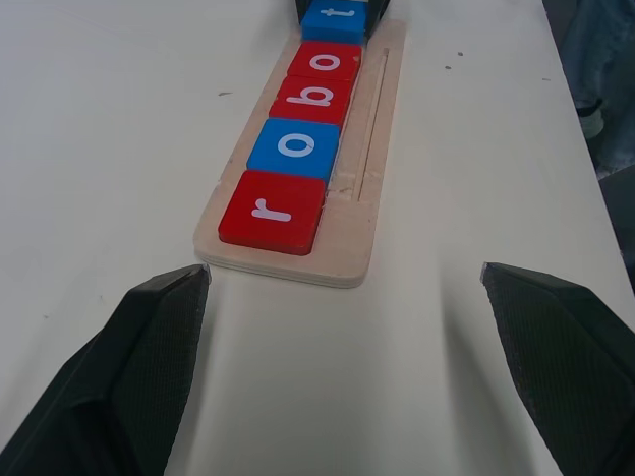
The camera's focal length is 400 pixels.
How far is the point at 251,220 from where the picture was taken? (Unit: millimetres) Approx. 134 mm
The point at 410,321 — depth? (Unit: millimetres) Approx. 123 mm
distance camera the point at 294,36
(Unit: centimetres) Approx. 21.7 cm
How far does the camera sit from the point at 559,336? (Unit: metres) Approx. 0.074 m
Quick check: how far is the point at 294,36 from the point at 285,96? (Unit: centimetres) Approx. 6.3 cm
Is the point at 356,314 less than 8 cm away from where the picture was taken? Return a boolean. False
